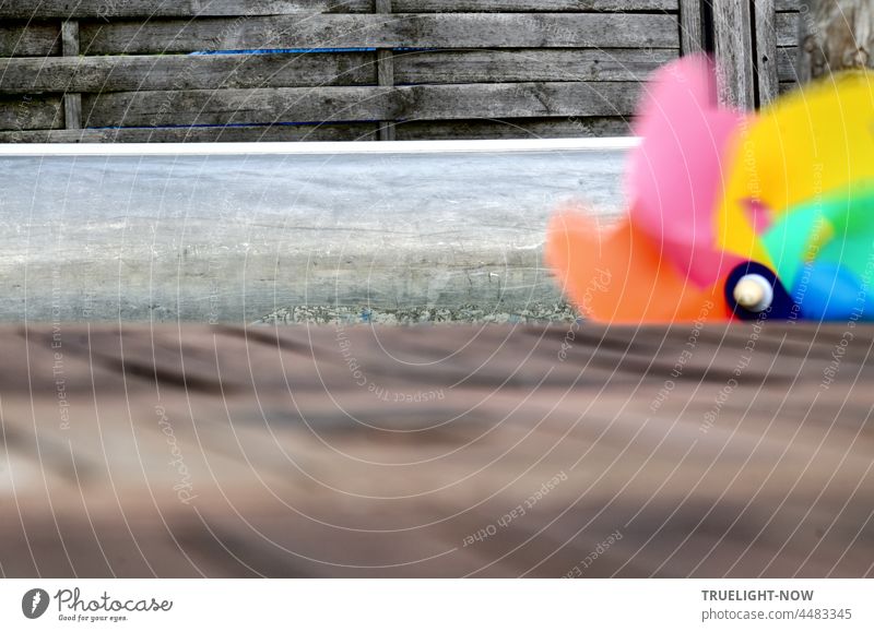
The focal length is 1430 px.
sensor-to-weathered wood plank seen at (382,31) distance ... 11.3 ft
lens-to-pixel (86,90) distance ... 11.4 ft
the weathered wood plank seen at (382,31)–pixel (59,421) distance ... 6.2 ft
pixel (851,121) distance from viewpoint ... 6.6 ft
pixel (180,217) depth value ... 6.7 ft
3D dist pixel (86,90) to pixel (851,121) ... 6.7 ft
pixel (59,421) z-depth ... 5.9 ft
